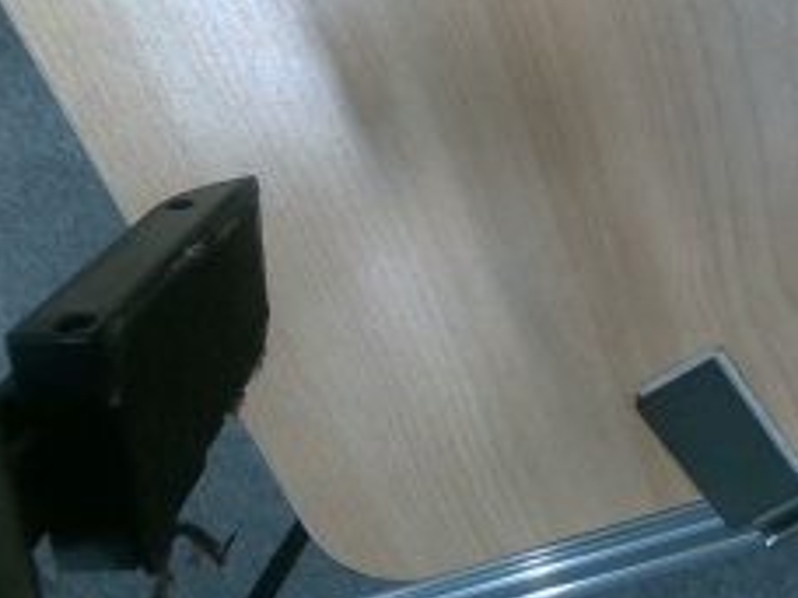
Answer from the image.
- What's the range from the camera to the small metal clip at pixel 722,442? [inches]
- From the viewpoint of this photo, the small metal clip at pixel 722,442 is 6.7 inches away.
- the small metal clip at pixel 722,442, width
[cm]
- The width of the small metal clip at pixel 722,442 is 2.1 centimeters.
